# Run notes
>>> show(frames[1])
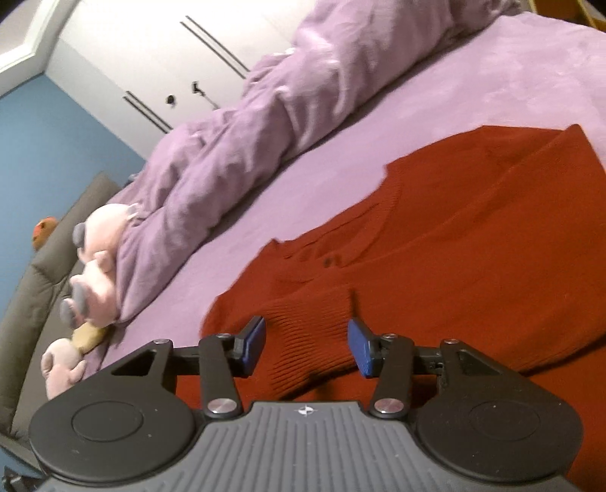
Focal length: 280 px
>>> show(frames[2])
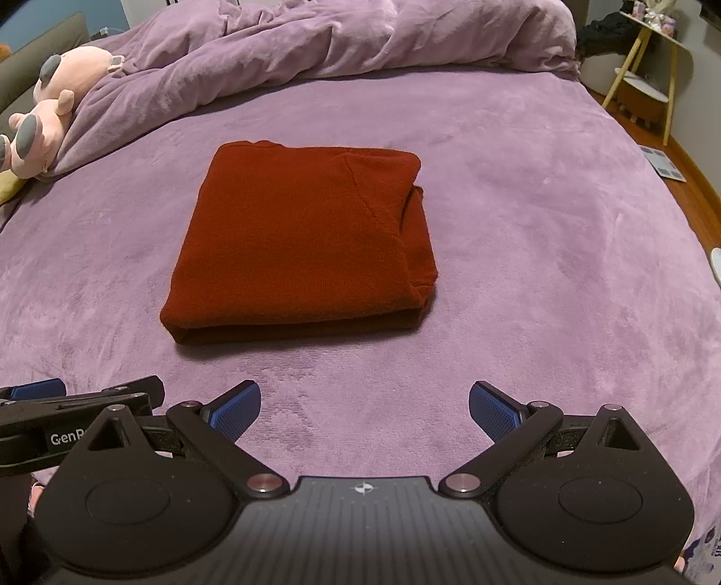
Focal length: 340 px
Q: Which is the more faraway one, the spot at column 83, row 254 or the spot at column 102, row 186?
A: The spot at column 102, row 186.
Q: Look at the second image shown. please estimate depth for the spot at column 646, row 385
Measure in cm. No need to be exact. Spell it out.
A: Twenty-one centimetres.
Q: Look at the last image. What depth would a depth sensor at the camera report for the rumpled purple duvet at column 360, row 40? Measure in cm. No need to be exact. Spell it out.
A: Forty-nine centimetres.
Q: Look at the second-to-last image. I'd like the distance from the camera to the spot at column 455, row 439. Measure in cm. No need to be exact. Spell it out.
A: Four centimetres.
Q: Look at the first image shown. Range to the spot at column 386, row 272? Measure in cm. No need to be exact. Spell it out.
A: Twenty centimetres.
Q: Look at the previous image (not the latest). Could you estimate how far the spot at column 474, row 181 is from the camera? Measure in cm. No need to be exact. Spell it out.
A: Nineteen centimetres.
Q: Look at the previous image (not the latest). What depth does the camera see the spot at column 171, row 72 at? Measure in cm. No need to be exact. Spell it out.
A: One hundred sixty-two centimetres.
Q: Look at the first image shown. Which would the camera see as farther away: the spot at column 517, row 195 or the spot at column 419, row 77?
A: The spot at column 419, row 77.
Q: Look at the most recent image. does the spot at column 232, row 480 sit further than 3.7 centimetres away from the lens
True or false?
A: True.
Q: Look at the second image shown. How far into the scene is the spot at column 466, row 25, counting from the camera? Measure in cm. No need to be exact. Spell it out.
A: Forty-five centimetres.
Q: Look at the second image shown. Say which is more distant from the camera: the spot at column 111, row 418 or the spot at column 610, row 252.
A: The spot at column 610, row 252.
